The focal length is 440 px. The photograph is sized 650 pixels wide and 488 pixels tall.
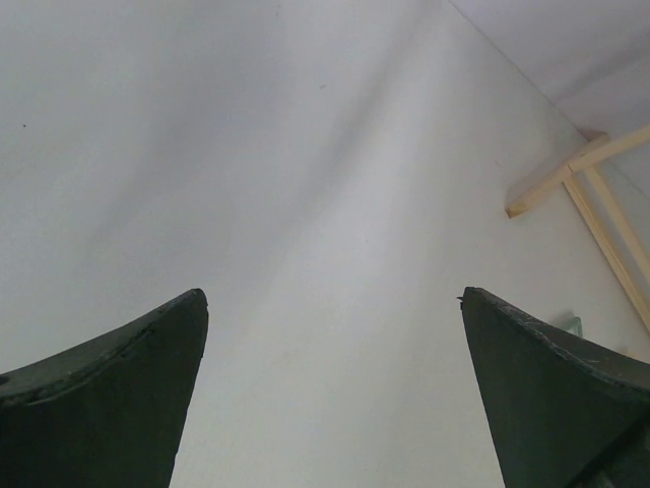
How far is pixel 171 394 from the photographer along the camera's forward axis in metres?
0.117

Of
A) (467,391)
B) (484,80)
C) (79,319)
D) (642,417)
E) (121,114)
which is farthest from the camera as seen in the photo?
(484,80)

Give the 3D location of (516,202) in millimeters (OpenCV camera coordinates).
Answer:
(205, -44, 460)

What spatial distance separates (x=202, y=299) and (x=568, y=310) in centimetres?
44.1

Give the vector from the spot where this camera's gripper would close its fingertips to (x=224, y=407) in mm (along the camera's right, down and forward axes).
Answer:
(-62, 78, 110)

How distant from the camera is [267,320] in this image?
288 mm

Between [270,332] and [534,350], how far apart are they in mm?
212

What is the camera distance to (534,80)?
56.8 centimetres

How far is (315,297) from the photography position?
31.1 centimetres

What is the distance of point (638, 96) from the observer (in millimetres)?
535

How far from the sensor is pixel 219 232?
0.951ft

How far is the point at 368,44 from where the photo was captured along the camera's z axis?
422 millimetres

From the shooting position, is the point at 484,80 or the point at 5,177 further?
the point at 484,80

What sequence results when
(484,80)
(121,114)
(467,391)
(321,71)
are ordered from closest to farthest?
(121,114) < (467,391) < (321,71) < (484,80)

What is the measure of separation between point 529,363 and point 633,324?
0.548 metres

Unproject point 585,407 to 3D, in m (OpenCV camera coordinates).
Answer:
(0.046, 0.029, 0.074)

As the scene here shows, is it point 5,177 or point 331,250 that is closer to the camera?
point 5,177

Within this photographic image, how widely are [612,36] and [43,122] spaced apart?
1.890 ft

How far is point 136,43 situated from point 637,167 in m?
0.667

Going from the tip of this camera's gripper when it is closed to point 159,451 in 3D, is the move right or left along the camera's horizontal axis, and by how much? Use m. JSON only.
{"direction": "left", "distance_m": 0.045}

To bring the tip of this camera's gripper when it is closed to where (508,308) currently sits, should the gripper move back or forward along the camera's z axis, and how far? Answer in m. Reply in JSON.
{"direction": "back", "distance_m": 0.033}

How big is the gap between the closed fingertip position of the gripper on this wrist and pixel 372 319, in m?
0.188

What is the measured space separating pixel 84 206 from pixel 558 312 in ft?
1.453

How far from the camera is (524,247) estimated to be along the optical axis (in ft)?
1.492

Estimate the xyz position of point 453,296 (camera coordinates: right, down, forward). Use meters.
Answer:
(0.113, 0.046, 0.380)

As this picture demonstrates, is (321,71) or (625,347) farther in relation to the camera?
(625,347)

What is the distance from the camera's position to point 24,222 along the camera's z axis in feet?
0.775
